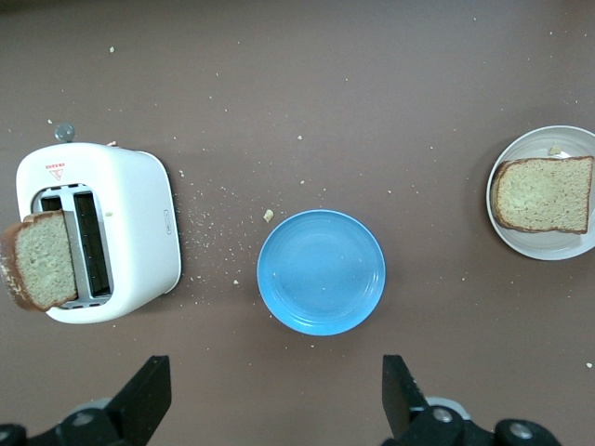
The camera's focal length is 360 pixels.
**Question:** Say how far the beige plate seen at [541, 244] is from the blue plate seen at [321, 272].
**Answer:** 0.338 meters

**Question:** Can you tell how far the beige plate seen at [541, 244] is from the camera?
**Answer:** 0.543 meters

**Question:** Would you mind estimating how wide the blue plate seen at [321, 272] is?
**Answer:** 0.199 meters

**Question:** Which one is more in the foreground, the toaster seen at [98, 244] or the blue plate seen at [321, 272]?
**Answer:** the toaster

